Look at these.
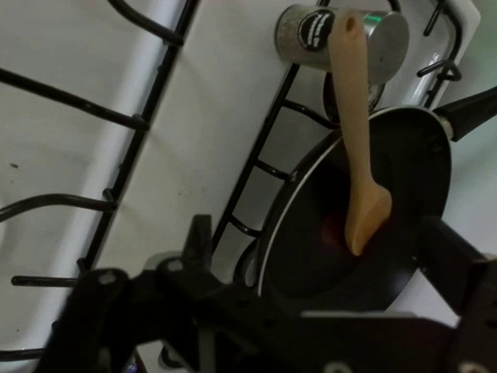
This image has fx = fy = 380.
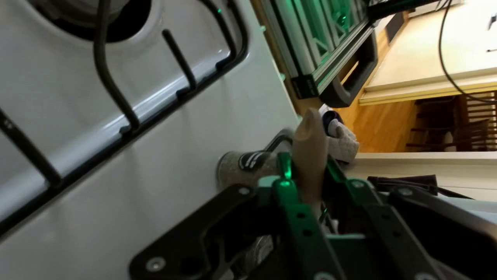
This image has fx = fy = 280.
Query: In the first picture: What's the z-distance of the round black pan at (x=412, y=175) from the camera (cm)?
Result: 40.6 cm
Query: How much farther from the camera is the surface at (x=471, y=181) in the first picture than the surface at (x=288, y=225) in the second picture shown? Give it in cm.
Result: 41.3 cm
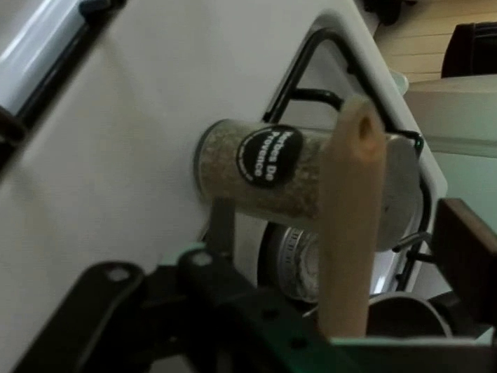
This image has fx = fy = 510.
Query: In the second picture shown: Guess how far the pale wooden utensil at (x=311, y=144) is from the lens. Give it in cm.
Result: 14.4 cm
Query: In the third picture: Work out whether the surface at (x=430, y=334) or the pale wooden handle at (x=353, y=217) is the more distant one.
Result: the surface at (x=430, y=334)
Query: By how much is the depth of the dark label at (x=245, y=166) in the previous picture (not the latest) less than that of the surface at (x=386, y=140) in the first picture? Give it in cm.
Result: 11.5 cm
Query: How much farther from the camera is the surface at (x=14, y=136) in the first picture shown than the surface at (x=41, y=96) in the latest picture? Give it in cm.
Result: 5.9 cm
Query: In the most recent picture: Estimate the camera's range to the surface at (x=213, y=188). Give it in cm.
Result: 23.0 cm
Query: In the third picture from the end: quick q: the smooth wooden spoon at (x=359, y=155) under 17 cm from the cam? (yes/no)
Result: no
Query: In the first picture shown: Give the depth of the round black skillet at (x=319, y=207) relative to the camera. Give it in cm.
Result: 36.0 cm
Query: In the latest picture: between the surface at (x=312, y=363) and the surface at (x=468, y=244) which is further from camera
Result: the surface at (x=468, y=244)
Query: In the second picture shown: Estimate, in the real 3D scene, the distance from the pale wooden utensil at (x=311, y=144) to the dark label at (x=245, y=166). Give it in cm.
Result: 11.1 cm
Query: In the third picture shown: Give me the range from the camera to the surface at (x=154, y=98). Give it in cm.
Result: 21.5 cm
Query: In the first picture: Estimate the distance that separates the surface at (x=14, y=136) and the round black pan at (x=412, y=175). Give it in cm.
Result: 36.3 cm
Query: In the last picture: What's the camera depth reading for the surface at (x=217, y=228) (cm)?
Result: 13.9 cm
